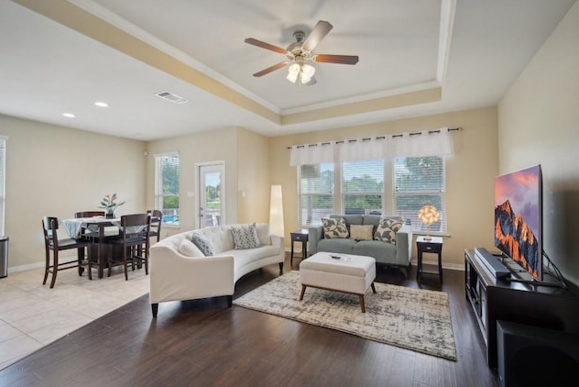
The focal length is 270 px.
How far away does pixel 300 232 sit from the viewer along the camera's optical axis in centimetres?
515

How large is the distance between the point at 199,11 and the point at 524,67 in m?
3.52

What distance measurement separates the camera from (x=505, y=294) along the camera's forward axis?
6.37 ft

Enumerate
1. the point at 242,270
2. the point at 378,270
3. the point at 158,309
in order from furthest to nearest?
the point at 378,270, the point at 242,270, the point at 158,309

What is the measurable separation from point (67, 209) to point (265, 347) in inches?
209

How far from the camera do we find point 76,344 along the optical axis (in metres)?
2.35

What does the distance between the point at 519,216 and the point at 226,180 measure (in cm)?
459

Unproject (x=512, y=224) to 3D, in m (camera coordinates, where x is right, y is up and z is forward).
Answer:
(2.05, -0.28, 2.48)

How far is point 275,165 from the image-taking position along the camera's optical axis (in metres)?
6.28

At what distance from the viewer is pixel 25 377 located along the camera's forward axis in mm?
1932

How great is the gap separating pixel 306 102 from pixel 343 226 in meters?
2.36

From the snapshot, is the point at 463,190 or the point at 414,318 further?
the point at 463,190

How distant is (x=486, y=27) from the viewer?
7.55 ft

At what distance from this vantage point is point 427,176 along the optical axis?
482cm

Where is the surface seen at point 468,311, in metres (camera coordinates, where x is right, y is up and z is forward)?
(1.93, -1.27, 2.90)

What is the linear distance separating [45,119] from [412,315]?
21.6ft

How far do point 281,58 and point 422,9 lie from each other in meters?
1.58

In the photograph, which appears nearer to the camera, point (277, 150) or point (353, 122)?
point (353, 122)

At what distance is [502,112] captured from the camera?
13.1 ft

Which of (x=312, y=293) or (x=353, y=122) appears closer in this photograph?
(x=312, y=293)

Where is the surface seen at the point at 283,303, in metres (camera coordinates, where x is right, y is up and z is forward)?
(-0.07, -1.27, 3.13)

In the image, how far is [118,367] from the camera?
6.64 ft

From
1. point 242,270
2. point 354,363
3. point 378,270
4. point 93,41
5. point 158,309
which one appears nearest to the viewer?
point 354,363
